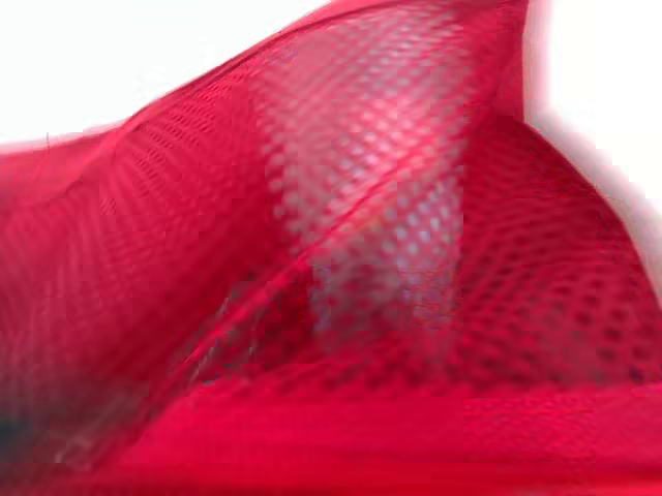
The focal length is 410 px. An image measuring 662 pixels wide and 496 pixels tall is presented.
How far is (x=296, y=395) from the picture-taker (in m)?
0.065

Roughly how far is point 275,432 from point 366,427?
1.3cm

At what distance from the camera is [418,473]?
0.211 ft

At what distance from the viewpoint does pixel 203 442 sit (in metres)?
0.054

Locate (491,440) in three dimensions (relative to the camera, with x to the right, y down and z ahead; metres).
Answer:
(0.028, 0.034, 0.069)

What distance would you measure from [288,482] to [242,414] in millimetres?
12

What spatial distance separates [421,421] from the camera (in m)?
0.064

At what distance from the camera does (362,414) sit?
2.35 inches

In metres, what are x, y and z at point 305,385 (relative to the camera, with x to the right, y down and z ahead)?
(-0.004, 0.023, 0.066)

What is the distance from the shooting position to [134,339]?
0.078 metres

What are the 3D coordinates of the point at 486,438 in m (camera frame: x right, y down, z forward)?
(0.027, 0.033, 0.070)

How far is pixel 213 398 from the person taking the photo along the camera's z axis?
2.52 inches

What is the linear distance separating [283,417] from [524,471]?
0.041 metres

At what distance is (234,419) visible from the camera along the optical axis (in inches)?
2.31

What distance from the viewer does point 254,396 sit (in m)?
0.063
